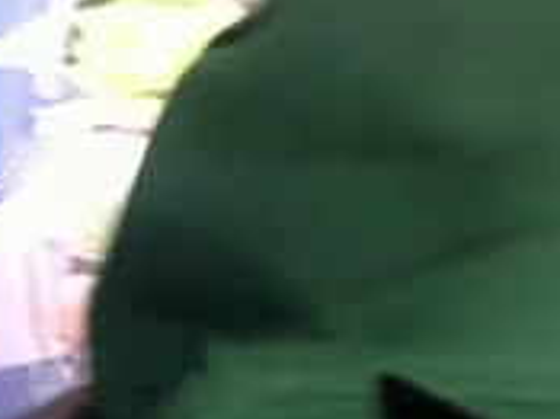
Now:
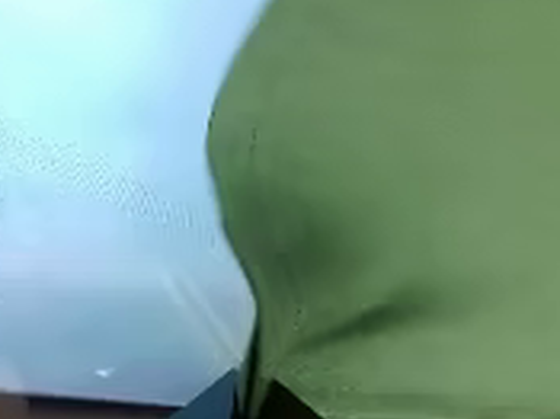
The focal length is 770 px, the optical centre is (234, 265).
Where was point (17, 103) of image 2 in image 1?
out of view
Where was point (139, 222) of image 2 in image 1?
out of view
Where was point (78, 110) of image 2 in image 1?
out of view
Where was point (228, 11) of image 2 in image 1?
out of view
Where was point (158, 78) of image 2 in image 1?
out of view
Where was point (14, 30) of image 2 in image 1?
out of view
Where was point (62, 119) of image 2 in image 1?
out of view
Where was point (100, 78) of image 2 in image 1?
out of view
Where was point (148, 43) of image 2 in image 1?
out of view
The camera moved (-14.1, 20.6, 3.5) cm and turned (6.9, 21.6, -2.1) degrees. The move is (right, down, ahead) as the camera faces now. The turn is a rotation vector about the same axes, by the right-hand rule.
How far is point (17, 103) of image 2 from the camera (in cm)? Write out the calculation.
Match in image 1: out of view, so can't triangulate
Depth ~ 15.8 cm
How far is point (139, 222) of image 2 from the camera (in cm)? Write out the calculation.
Match in image 1: out of view, so can't triangulate
Depth ~ 19.0 cm
